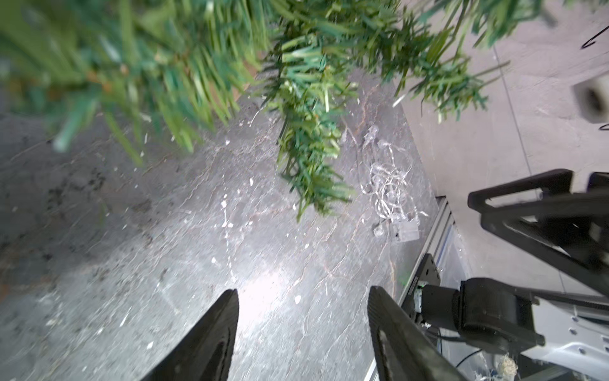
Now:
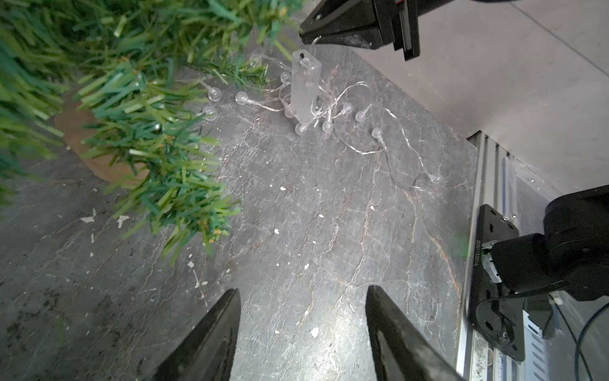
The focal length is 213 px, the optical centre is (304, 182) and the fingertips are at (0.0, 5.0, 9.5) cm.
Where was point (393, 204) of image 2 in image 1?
[376, 224]
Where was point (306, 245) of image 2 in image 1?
[311, 229]
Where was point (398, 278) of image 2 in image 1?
[361, 282]
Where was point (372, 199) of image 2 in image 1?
[364, 214]
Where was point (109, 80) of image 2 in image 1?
[302, 46]
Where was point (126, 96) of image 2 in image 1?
[309, 69]
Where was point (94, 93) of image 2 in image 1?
[289, 51]
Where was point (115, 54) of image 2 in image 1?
[311, 27]
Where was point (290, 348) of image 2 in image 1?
[278, 305]
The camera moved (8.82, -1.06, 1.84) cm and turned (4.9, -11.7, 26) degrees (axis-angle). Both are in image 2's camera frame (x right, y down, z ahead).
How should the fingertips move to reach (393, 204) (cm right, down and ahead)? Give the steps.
Same point in image 1: (376, 224)
Lens distortion: small
With the camera's turn undone = (376, 224) rotated by (-4.9, 11.7, -26) degrees = (446, 197)
Shift in x = 446 - 393 = 53 px
Pixels from centre = 446 - 304 = 142 px
Depth = (focal length × move right - pixels from centre × move ahead) / shift = (213 × 8.82 - 142 × 1.84) / 53 = (1878.66 - 261.28) / 53 = 1617.38 / 53 = 30.5 cm
Right of the camera ≈ 12.8 cm
Down from the camera ≈ 3.0 cm
From the fingertips = (right, down, depth) - fingertips = (12.8, 3.0, 30.5) - (0.0, 5.0, 9.5) = (12.8, -2.0, 21.0) cm
Between the fingers? no
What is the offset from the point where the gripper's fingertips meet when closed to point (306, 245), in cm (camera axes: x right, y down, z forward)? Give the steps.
Same point in image 1: (311, 229)
Lens distortion: small
With the camera's turn undone = (311, 229) rotated by (-4.9, 11.7, -26) degrees = (380, 232)
Shift in x = 380 - 306 = 74 px
Pixels from centre = 380 - 304 = 76 px
Depth = (focal length × move right - pixels from centre × move ahead) / shift = (213 × 8.82 - 76 × 1.84) / 74 = (1878.66 - 139.84) / 74 = 1738.82 / 74 = 23.5 cm
Right of the camera ≈ 0.2 cm
Down from the camera ≈ 6.6 cm
From the fingertips = (right, down, depth) - fingertips = (0.2, 6.6, 23.5) - (0.0, 5.0, 9.5) = (0.2, 1.6, 14.0) cm
Between the fingers? no
